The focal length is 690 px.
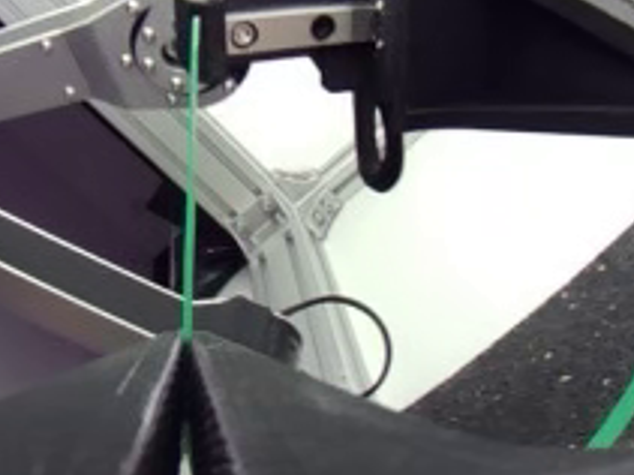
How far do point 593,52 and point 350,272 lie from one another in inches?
22.83

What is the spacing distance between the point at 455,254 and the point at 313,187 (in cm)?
23.7

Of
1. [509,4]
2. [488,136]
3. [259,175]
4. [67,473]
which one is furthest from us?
[259,175]

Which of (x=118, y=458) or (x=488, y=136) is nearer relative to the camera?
(x=118, y=458)

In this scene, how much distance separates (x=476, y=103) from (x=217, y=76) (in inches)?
2.43

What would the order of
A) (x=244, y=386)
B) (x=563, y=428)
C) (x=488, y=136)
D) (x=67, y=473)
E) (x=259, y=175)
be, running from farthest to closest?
(x=259, y=175)
(x=488, y=136)
(x=563, y=428)
(x=244, y=386)
(x=67, y=473)

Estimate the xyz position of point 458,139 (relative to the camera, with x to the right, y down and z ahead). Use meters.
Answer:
(0.154, -0.102, 0.723)

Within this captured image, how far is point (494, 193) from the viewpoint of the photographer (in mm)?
623

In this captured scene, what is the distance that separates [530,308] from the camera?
19.74 inches

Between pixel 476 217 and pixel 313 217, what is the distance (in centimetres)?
22.6

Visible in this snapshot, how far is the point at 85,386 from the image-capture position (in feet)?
0.248

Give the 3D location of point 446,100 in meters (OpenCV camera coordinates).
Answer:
(0.031, -0.032, 0.160)

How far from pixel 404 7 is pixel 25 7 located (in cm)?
61.4

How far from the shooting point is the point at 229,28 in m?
0.152

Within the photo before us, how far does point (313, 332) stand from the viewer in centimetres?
60.9

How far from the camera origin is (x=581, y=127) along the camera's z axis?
141 millimetres

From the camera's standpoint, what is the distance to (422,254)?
2.104 feet

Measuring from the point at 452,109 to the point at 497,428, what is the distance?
0.327 metres

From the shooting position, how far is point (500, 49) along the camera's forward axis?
0.151 metres

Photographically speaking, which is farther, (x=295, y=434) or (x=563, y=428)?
(x=563, y=428)

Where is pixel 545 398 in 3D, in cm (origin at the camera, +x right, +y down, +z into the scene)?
(15.2, 10.6, 42.4)

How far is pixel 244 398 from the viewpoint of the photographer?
0.075 m
